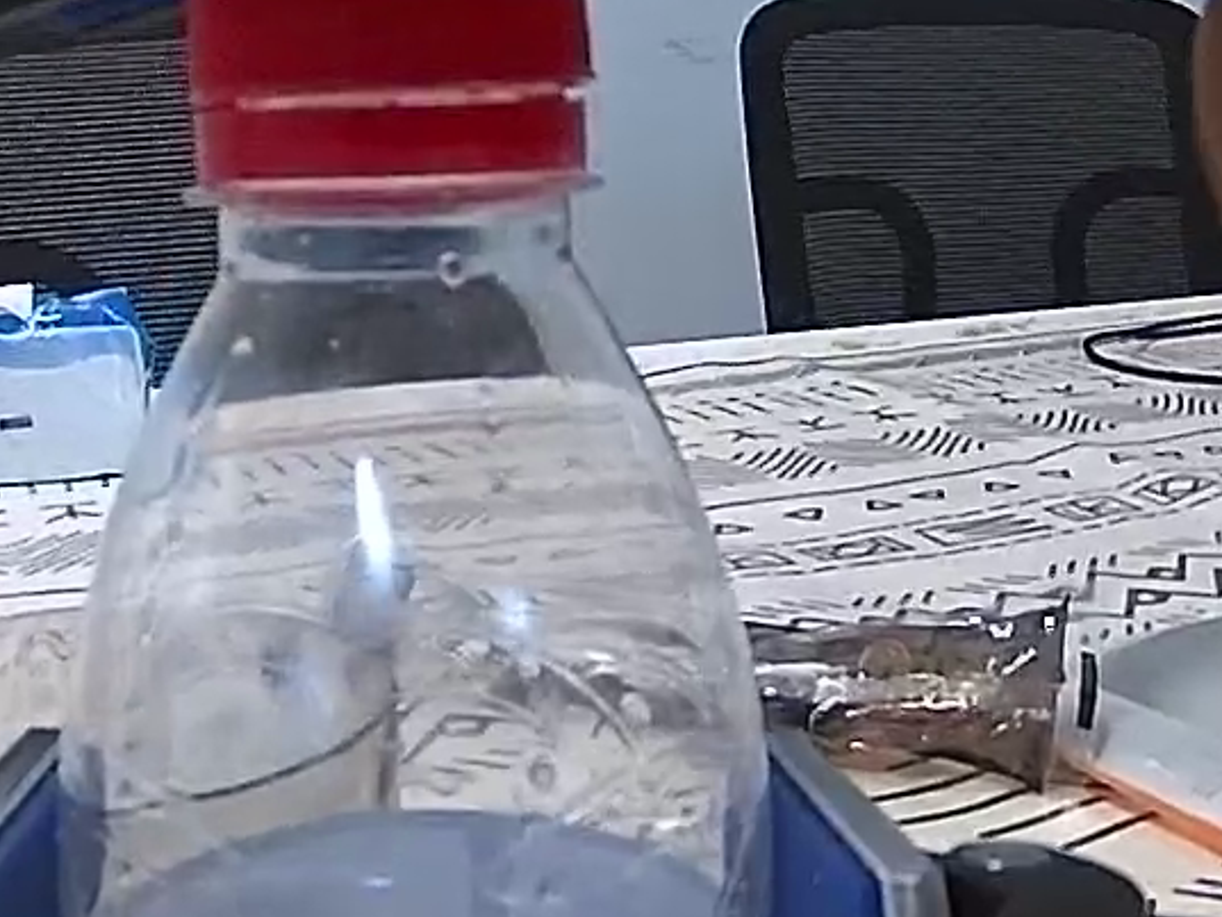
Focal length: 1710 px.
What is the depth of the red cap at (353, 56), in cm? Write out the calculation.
Actual size ≈ 2.9 cm
Edge pixels: (190, 62), (588, 49)
Apparent size = √((588 − 190)² + (62 − 49)²) = 398 px
Distance = focal length × actual size / apparent size = 1710 × 2.9 / 398 = 12.5 cm
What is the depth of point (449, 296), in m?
0.125
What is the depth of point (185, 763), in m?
0.119
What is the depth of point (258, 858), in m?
0.116
